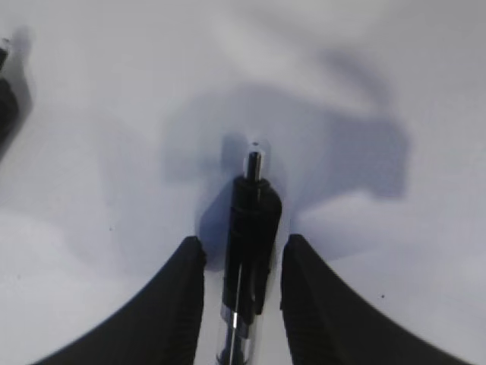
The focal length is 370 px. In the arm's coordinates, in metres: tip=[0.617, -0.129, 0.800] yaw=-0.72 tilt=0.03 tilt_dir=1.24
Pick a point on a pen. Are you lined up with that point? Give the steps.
Pen: pixel (255, 213)
Spot straight below the gripper: (241, 246)
Offset right in the image ≈ 0.004 m
Offset up in the image ≈ 0.014 m
Image right, in the arm's axes = (cos(yaw), sin(yaw)) = (cos(-0.72), sin(-0.72)) = (0.752, -0.659)
Image up, in the arm's axes = (-sin(yaw), cos(yaw)) = (0.659, 0.752)
Move = offset right · image right + offset up · image up = 0.004 · (0.752, -0.659) + 0.014 · (0.659, 0.752) = (0.012, 0.008) m
Goal = tip + move = (0.617, -0.129) + (0.012, 0.008) = (0.629, -0.121) m
Length of the move = √(0.012² + 0.008²) = 0.014 m
Lined up (within 0.02 m)? 0.014 < 0.02, so yes
